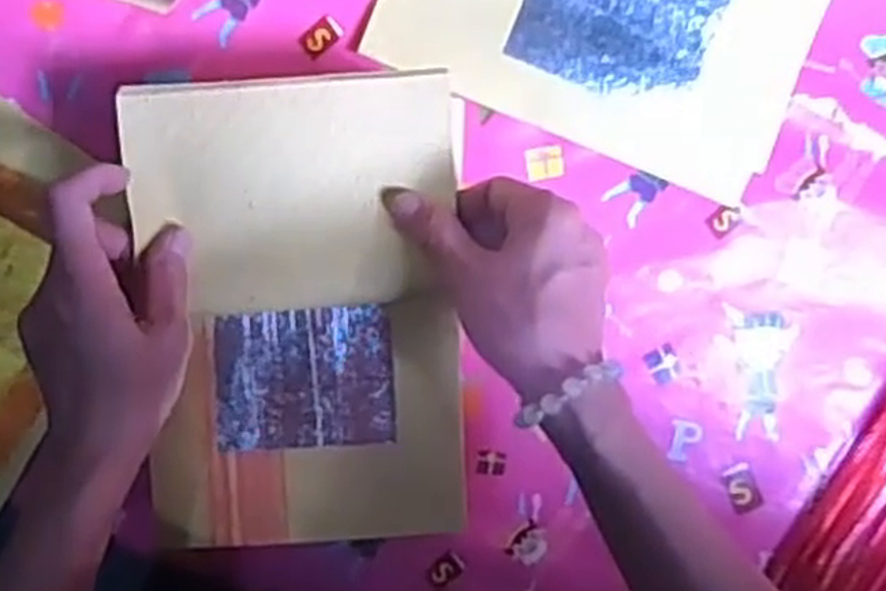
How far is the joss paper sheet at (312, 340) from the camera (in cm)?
52.3
